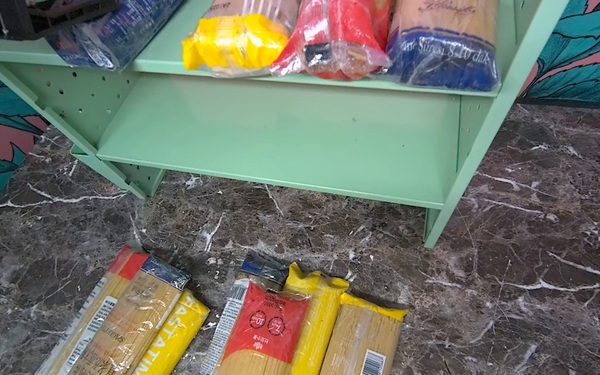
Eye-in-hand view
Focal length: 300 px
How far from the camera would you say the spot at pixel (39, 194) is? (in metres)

0.637 m

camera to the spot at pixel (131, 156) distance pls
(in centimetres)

45.3 cm

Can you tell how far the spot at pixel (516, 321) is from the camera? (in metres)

0.348 m

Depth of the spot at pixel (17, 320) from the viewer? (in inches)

19.6 in

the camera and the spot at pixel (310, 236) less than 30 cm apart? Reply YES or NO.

NO

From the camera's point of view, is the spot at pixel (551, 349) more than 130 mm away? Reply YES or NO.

YES

